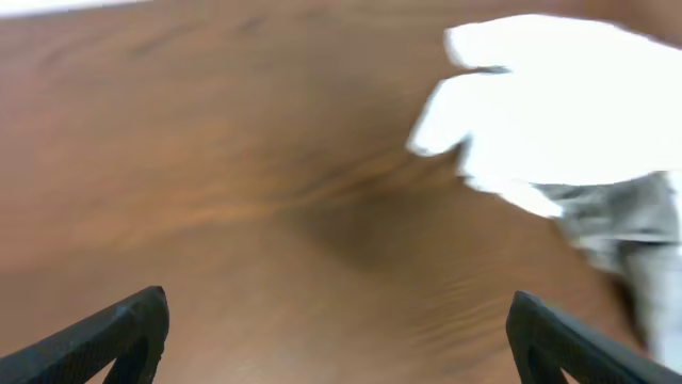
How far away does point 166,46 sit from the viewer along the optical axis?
0.418 metres

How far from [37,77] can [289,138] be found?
1.005ft

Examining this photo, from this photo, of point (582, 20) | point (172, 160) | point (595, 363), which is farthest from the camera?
point (582, 20)

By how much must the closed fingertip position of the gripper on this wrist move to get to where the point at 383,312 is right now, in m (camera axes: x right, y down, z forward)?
(0.039, 0.070, 0.204)

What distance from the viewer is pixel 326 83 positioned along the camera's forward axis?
0.397 metres

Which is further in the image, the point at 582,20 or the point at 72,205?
the point at 582,20

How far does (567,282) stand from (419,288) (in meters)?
0.136

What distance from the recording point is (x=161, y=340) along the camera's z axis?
9.4cm

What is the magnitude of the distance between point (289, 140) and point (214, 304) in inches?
6.89

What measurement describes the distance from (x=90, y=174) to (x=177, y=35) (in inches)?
7.80

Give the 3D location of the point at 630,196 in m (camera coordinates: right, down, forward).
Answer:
(0.257, 0.006, 0.301)

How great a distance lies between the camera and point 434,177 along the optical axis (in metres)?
0.351

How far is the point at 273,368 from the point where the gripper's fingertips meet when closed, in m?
0.221

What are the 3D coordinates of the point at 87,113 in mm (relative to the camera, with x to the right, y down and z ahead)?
(-275, -85, 377)

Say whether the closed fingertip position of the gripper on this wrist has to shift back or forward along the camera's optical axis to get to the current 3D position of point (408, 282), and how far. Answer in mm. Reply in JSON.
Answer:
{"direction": "forward", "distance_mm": 214}

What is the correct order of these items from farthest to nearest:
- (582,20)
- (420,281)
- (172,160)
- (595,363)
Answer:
(582,20) → (172,160) → (420,281) → (595,363)

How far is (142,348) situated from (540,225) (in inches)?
13.68

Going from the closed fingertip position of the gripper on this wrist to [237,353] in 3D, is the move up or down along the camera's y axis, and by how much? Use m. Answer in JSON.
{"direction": "down", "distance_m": 0.100}

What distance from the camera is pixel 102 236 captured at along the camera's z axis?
0.322m

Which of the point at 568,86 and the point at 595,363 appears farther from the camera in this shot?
the point at 568,86

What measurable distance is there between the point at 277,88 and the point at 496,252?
0.287 m

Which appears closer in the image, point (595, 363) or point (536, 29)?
point (595, 363)

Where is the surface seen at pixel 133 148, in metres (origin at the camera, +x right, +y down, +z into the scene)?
(-0.214, -0.044, 0.359)

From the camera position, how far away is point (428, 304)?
0.301 meters

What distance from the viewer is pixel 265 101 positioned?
38.6 centimetres

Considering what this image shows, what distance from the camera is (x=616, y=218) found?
301 mm

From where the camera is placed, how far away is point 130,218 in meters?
0.329
